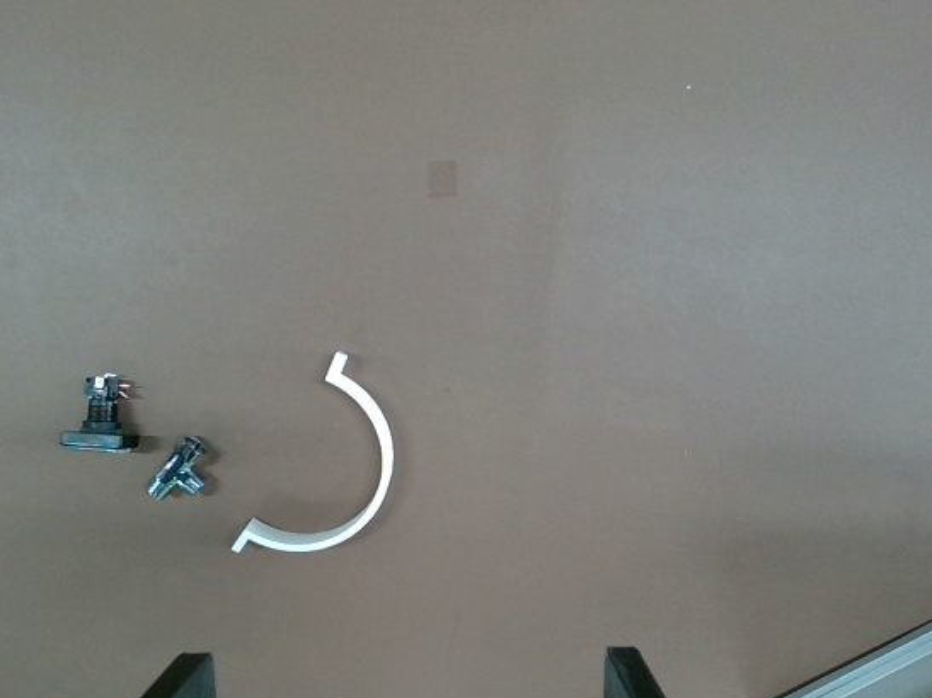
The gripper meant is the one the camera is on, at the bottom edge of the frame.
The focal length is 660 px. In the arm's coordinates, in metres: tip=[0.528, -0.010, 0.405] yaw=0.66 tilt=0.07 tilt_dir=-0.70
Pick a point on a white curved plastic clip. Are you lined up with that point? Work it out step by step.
White curved plastic clip: at (263, 535)
Spot straight below the gripper: (436, 412)
Offset right in the picture ≈ -0.155 m
Offset up in the picture ≈ -0.103 m
Picture right, in the arm's axes = (cos(yaw), sin(yaw)) = (cos(0.66), sin(0.66)) = (0.790, 0.613)
Picture up, in the arm's axes = (-sin(yaw), cos(yaw)) = (-0.613, 0.790)
Move = offset right × picture right + offset up × picture up = -0.155 × (0.790, 0.613) + (-0.103) × (-0.613, 0.790) = (-0.059, -0.176) m
Goal = tip + move = (0.528, -0.010) + (-0.059, -0.176) = (0.469, -0.186) m
Length of the move = √((-0.059)² + (-0.176)²) = 0.186 m
Lined up (within 0.02 m)? 0.186 ≥ 0.02, so no
